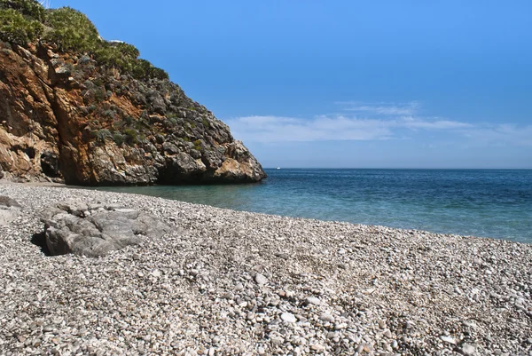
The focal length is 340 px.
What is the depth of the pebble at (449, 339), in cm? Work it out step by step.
Endpoints: (439, 337), (456, 342)
True size ≈ 30.7 cm
Apparent size = sqrt((456 - 439)^2 + (342 - 337)^2) = 18 px
Depth = focal length * true size / apparent size = 340 * 30.7 / 18 = 579.9 cm
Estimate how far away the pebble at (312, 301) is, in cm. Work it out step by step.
Endpoints: (305, 298), (320, 302)
True size ≈ 30.9 cm
Apparent size = sqrt((320 - 305)^2 + (302 - 298)^2) = 16 px
Depth = focal length * true size / apparent size = 340 * 30.9 / 16 = 656.6 cm
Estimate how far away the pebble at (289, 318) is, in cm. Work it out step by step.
Endpoints: (280, 317), (296, 319)
True size ≈ 30.0 cm
Apparent size = sqrt((296 - 280)^2 + (319 - 317)^2) = 16 px
Depth = focal length * true size / apparent size = 340 * 30.0 / 16 = 637.5 cm
